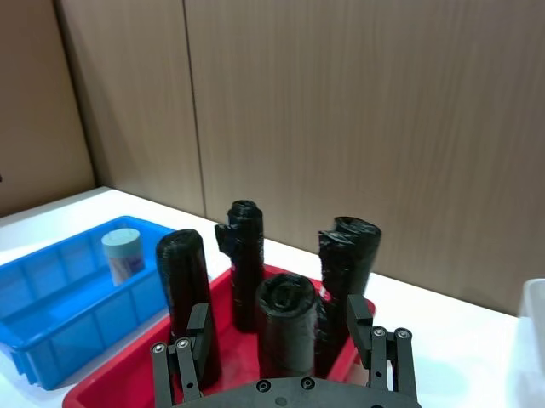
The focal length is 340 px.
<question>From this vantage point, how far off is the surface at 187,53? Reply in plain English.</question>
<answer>The surface at 187,53 is at a depth of 60 centimetres.</answer>
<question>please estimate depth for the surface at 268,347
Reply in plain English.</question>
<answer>Relative to the camera, the surface at 268,347 sits at a depth of 23 centimetres.</answer>
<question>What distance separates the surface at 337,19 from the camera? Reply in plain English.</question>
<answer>Looking through the camera, the surface at 337,19 is about 44 centimetres away.</answer>
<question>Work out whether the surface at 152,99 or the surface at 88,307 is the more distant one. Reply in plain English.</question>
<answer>Seen from the camera, of the surface at 152,99 and the surface at 88,307 the further one is the surface at 152,99.</answer>
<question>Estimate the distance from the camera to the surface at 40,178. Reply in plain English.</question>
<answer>In camera coordinates, the surface at 40,178 has a depth of 81 centimetres.</answer>
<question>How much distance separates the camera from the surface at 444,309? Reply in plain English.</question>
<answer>The estimated depth of the surface at 444,309 from the camera is 45 centimetres.</answer>
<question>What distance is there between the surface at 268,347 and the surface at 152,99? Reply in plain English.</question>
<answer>A string stretched from the surface at 268,347 to the surface at 152,99 would measure 61 centimetres.</answer>
